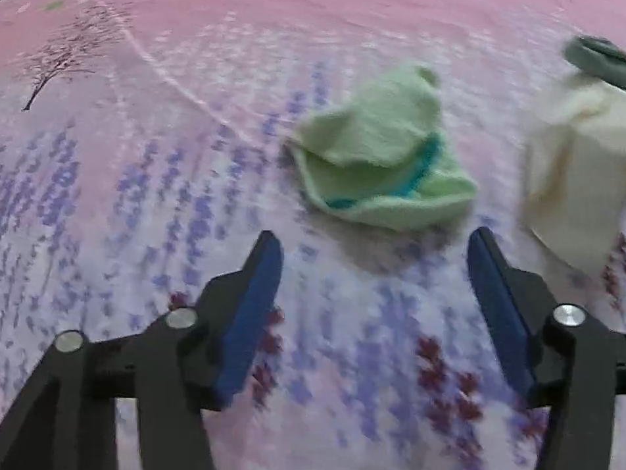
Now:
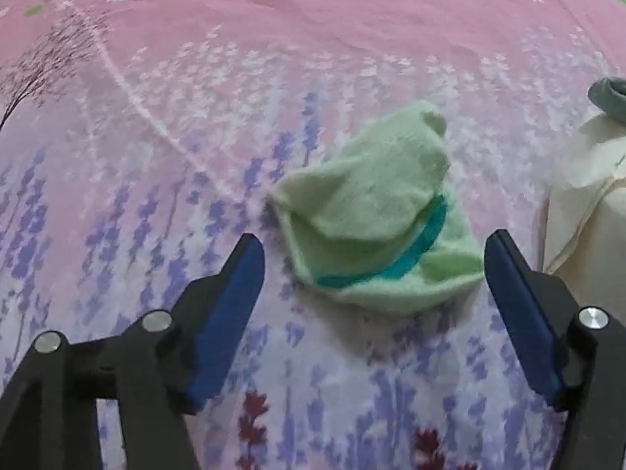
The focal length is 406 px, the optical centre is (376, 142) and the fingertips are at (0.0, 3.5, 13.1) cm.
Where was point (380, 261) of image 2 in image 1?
[383, 184]
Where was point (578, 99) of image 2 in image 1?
[558, 65]
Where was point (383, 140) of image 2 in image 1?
[383, 86]
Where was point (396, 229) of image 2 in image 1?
[396, 156]
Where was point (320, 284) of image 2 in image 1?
[331, 207]
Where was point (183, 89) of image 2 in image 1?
[206, 62]
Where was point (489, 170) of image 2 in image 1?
[477, 121]
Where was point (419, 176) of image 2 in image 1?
[416, 116]
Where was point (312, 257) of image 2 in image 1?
[324, 187]
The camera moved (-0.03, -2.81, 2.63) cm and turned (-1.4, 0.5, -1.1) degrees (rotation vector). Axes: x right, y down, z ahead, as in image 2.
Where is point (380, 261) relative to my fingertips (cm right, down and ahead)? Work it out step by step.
Same point in image 1: (383, 184)
Lens distortion: small
With the camera's turn undone = (383, 184) rotated by (1.4, -0.5, 1.1) degrees = (379, 174)
Parallax in y = 174 − 261 = -87 px
Pixels from centre = 174 − 142 = 32 px
Depth = (focal length × move down − pixels from centre × move ahead) ÷ parallax = (406 × (-2.81) − 32 × 2.63) ÷ (-87) = (-1140.86 − 84.16) ÷ (-87) = -1225.02 ÷ (-87) = 14.1 cm
Right of the camera = (x − centre x) × depth ÷ focal length = (380 − 376) × 14.1 ÷ 406 = 0.1 cm
Down from the camera = (y − centre y) × depth ÷ focal length = (261 − 142) × 14.1 ÷ 406 = 4.1 cm
Offset = (right, down, depth) − fingertips = (0.1, 4.1, 14.1) − (0.0, 3.5, 13.1) = (0.1, 0.6, 1.0) cm
Is that point where the fingertips would close? maybe
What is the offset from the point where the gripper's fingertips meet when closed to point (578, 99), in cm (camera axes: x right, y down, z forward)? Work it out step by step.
Same point in image 1: (558, 65)
Lens distortion: too large to triangulate
Depth ≈ 21.7 cm
Right of the camera ≈ 11.9 cm
Down from the camera ≈ -2.5 cm
Offset = (right, down, depth) − fingertips = (11.9, -2.5, 21.7) − (0.0, 3.5, 13.1) = (11.9, -6.0, 8.6) cm
Is that point where the fingertips would close? no
